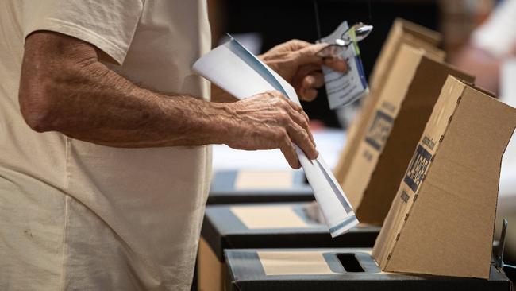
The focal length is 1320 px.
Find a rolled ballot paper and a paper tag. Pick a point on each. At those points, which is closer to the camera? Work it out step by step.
Rolled ballot paper: at (262, 80), depth: about 183.2 cm
Paper tag: at (347, 79), depth: about 205.1 cm
Compare the depths: 183.2 < 205.1
Closer: rolled ballot paper
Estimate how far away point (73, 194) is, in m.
1.733
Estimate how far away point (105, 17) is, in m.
1.637
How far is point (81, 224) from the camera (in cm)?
174.3
